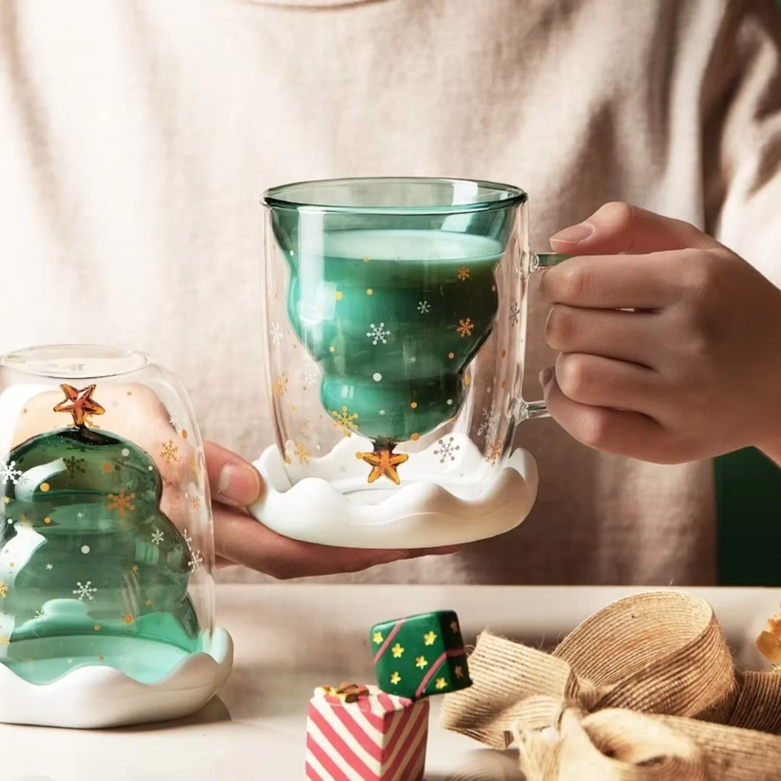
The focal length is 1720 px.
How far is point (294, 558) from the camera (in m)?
0.620
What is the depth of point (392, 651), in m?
0.490
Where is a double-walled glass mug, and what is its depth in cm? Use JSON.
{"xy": [396, 359], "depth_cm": 55.7}
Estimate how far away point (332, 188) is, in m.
0.608
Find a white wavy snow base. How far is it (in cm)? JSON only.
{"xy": [403, 507], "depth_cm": 55.6}
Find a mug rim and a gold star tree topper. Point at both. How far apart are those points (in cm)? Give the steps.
Mug rim: pixel (401, 209), depth ≈ 55.2 cm
Gold star tree topper: pixel (79, 404), depth ≈ 54.0 cm
Offset in the image plane ≈ 11.9 cm
Depth offset = 55.2 − 54.0 = 1.2 cm
Distance = √(offset in the image plane² + depth offset²) = √(11.9² + 1.2²) = 12.0 cm
